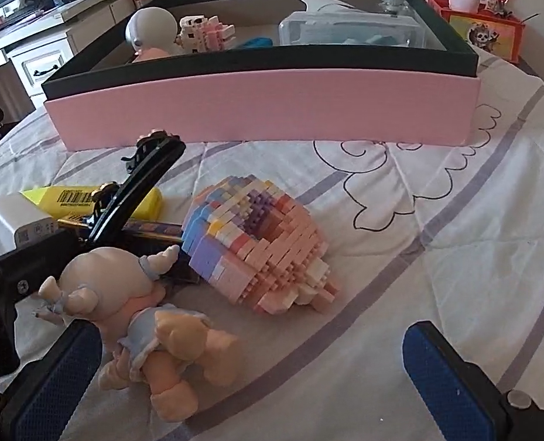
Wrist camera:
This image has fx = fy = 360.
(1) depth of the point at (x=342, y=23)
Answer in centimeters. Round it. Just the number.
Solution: 20
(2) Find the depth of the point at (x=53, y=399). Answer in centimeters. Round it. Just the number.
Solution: 7
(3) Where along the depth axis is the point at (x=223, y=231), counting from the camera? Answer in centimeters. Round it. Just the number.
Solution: 12
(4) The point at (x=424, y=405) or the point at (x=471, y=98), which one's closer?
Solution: point at (x=424, y=405)
